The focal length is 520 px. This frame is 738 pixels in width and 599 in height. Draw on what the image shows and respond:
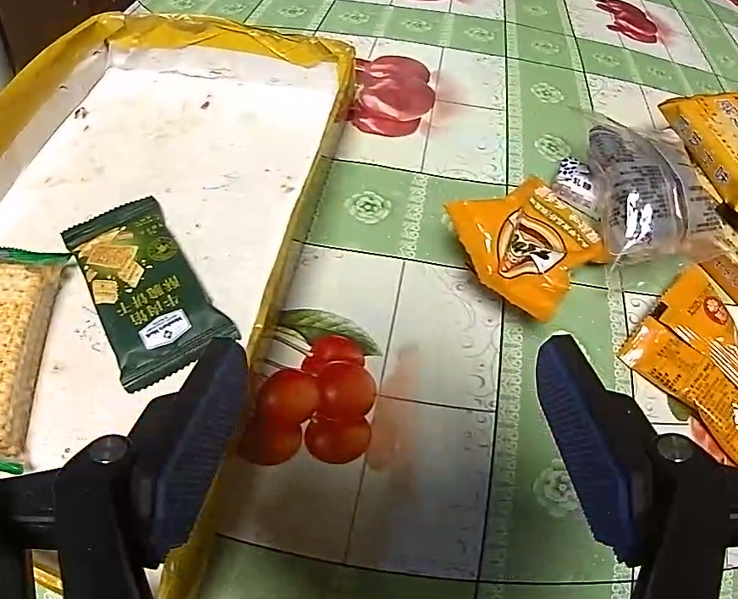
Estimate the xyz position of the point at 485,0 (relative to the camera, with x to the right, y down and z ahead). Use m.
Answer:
(0.101, -0.257, 0.392)

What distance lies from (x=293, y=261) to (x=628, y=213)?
0.15 m

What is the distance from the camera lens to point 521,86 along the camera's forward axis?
0.32 meters

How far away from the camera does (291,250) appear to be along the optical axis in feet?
0.67

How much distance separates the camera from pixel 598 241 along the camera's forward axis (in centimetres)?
22.9

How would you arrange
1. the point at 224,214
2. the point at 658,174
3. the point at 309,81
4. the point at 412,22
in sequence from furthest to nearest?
the point at 412,22, the point at 309,81, the point at 224,214, the point at 658,174

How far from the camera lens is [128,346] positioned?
19.7cm

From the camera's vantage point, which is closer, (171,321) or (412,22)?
(171,321)

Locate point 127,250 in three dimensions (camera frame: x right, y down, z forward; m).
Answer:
(-0.111, -0.019, 0.222)

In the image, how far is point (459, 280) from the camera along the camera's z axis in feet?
0.77

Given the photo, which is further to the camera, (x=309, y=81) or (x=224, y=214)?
(x=309, y=81)

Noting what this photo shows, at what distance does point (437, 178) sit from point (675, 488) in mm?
224

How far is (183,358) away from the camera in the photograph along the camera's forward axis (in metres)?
0.20

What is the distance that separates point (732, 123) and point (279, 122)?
27.7 centimetres

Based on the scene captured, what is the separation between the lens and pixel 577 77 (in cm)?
33.1

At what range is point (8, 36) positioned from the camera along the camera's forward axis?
1.29 m

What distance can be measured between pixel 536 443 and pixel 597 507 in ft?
0.39

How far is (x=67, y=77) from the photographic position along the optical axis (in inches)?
10.56

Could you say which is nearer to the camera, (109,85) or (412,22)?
(109,85)

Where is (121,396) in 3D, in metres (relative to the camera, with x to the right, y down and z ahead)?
(-0.100, 0.043, 0.195)

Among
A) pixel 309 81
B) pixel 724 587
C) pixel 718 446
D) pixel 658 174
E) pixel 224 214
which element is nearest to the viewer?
pixel 724 587

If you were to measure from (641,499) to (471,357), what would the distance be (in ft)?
0.48

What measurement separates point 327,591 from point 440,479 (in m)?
0.06
